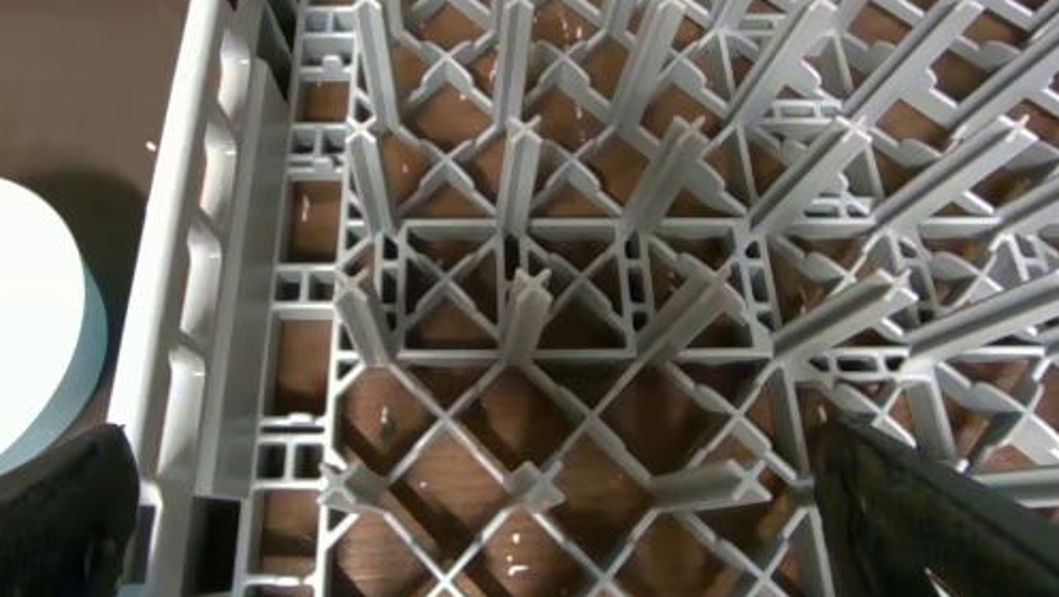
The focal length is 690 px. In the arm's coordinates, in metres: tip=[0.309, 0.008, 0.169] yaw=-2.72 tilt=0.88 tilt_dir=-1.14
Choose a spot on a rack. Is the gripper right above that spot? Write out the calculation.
Rack: pixel (512, 169)
Spot straight below the gripper: (465, 535)
Gap right in the image ~ 0.016 m
Gap up in the image ~ 0.113 m
Image right, in the arm's axes = (cos(yaw), sin(yaw)) = (cos(-2.72), sin(-2.72)) = (-0.912, -0.409)
Image up, in the arm's axes = (-sin(yaw), cos(yaw)) = (0.409, -0.912)
Move = gap right * image right + gap up * image up = 0.016 * (-0.912, -0.409) + 0.113 * (0.409, -0.912) = (0.032, -0.110) m
Target = tip + move = (0.309, 0.008) + (0.032, -0.110) = (0.341, -0.102) m
Length of the move = sqrt(0.032**2 + (-0.110)**2) = 0.115 m
Lined up (within 0.02 m)? 0.115 >= 0.02, so no
